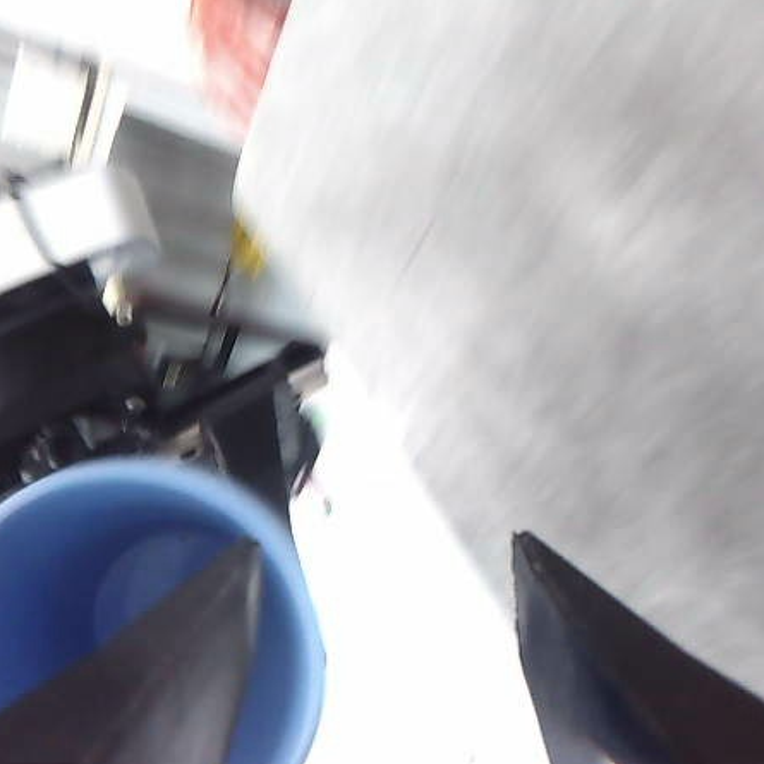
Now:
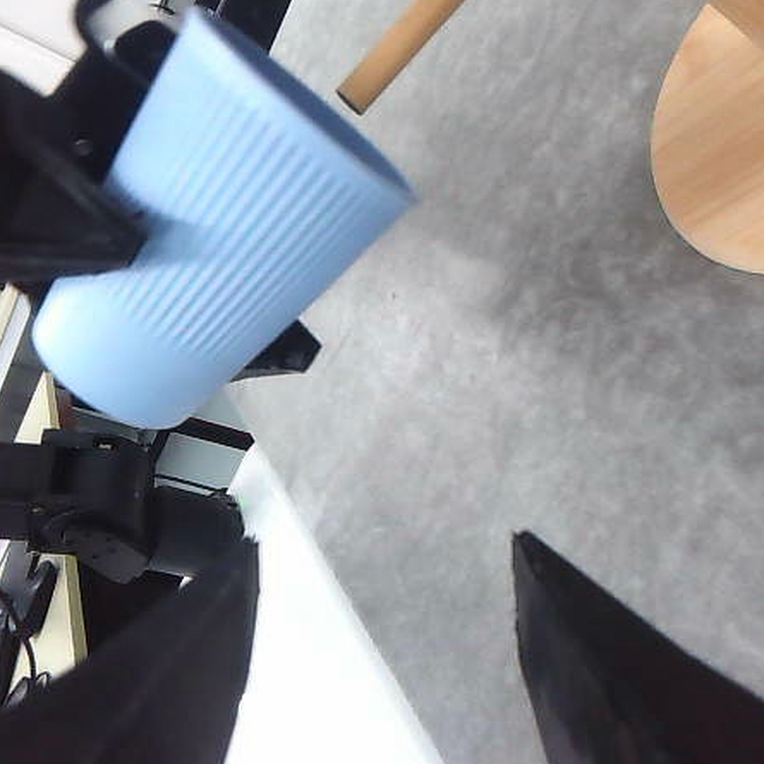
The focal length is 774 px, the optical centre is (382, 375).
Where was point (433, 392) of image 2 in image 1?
[532, 293]
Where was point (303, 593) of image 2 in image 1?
[389, 508]
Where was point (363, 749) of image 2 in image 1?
[461, 674]
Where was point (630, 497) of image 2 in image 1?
out of view
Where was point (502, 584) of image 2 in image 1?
[620, 512]
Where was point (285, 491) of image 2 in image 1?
[366, 401]
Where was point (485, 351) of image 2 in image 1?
[595, 245]
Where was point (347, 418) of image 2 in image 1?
[432, 322]
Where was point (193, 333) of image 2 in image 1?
moved
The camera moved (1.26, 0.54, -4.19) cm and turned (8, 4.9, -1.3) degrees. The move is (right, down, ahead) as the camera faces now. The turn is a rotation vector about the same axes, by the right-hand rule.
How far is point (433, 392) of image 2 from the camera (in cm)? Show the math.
In image 1: (532, 293)
Lens distortion: small
Corrected for the turn = (532, 293) rotated by (-8, -4.9, 1.3) degrees = (464, 404)
Shift in x = 464 - 433 = 31 px
Pixels from centre = 464 - 382 = 82 px
Depth = (focal length · move right - pixels from centre · move ahead) / shift = (774 · 1.26 - 82 · (-4.19)) / 31 = (975.24 - (-343.58)) / 31 = 1318.82 / 31 = 42.5 cm
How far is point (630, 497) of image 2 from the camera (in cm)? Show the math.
In image 1: out of view, so can't triangulate
Estimated depth ≈ 29.9 cm
